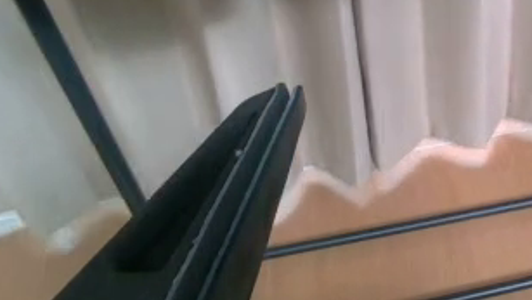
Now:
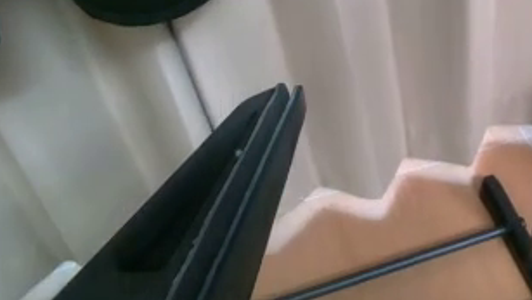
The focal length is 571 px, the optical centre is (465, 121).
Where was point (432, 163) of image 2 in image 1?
[529, 126]
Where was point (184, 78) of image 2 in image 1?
[350, 19]
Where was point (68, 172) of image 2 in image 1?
[245, 91]
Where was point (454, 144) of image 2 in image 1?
out of view
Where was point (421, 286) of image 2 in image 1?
[518, 230]
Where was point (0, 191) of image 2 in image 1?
[188, 102]
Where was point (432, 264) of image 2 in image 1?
[528, 213]
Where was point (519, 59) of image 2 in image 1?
out of view
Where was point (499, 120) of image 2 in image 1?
out of view
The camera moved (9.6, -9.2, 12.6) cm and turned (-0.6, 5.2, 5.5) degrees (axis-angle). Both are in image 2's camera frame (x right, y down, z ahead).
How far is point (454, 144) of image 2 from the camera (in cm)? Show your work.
In image 1: out of view, so can't triangulate
Depth: about 110.3 cm
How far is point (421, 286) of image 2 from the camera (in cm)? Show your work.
In image 1: (518, 230)
Lens distortion: small
Corrected for the turn = (518, 230) rotated by (0.6, -5.2, -5.5) degrees = (476, 220)
Disparity in y = 220 - 286 = -66 px
Pixels from centre = 220 - 121 = 99 px
Depth = (focal length * move down - pixels from centre * move ahead) / disparity = (571 * (-9.2) - 99 * 12.6) / (-66) = (-5253.2 - 1247.4) / (-66) = -6500.6 / (-66) = 98.5 cm
